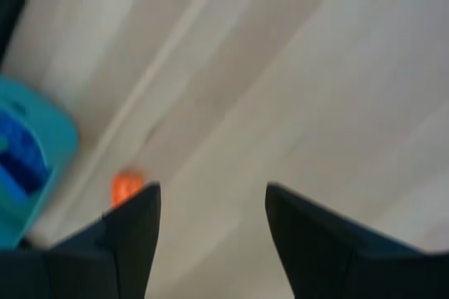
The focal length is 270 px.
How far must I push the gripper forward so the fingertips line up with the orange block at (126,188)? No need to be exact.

~18cm

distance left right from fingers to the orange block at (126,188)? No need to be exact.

left: 8cm

